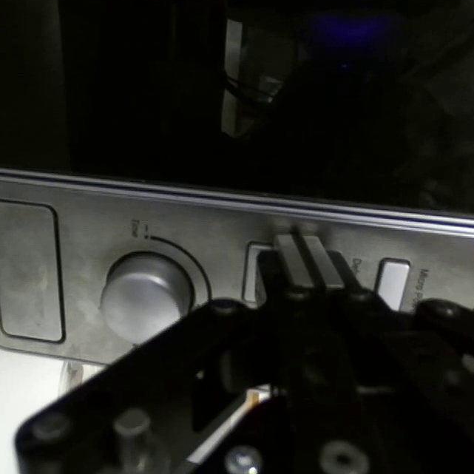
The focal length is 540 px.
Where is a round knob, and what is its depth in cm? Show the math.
Pixel: (146, 293)
Endpoints: (105, 319), (181, 268)
Size in pixels = √((181 − 105)² + (319 − 268)²) = 92 px
Real size ≈ 3.4 cm
Distance from the camera = focal length × real size ÷ size in pixels = 540 × 3.4 ÷ 92 = 20.0 cm
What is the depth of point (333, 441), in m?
0.077
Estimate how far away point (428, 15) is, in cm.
14.8
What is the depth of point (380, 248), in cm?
17.4
